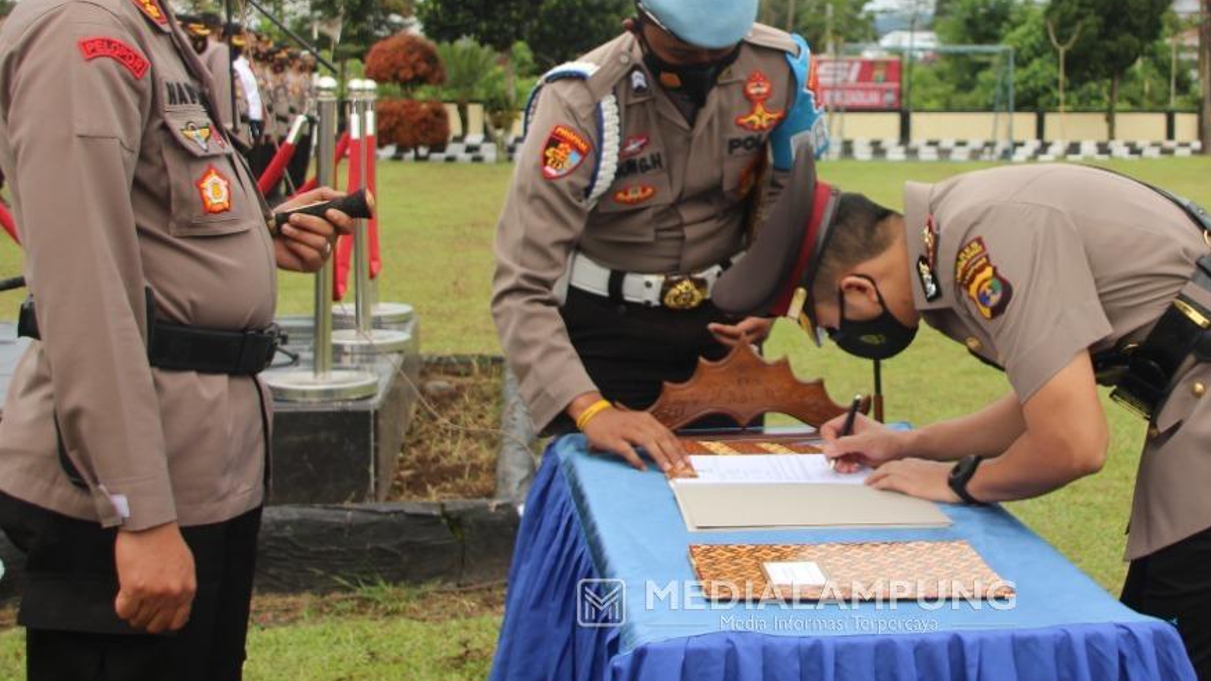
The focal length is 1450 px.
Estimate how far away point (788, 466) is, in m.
2.594
